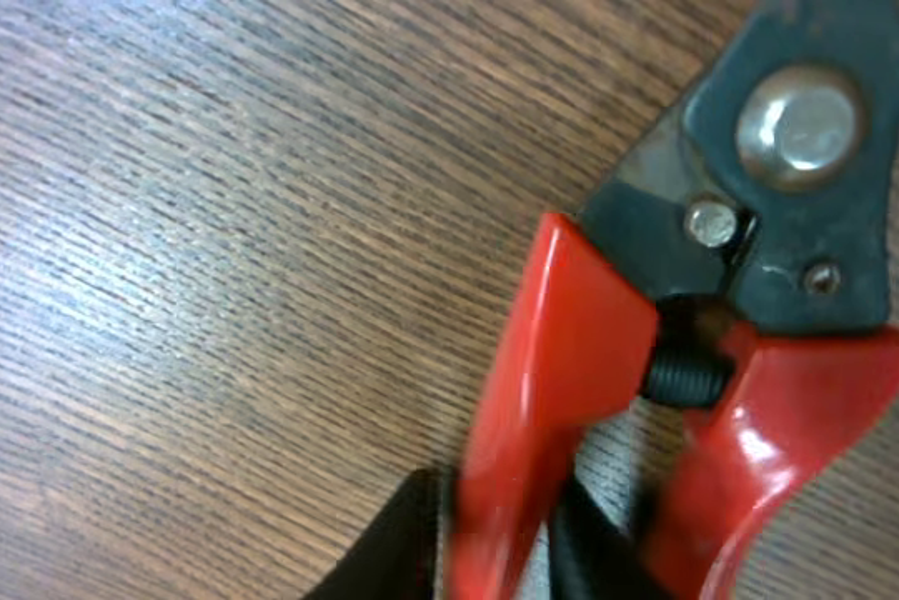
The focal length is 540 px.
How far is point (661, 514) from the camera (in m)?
0.090
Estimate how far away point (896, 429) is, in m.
0.088
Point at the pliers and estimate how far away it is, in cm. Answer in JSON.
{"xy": [731, 219], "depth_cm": 6.8}
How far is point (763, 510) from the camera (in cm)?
7.8
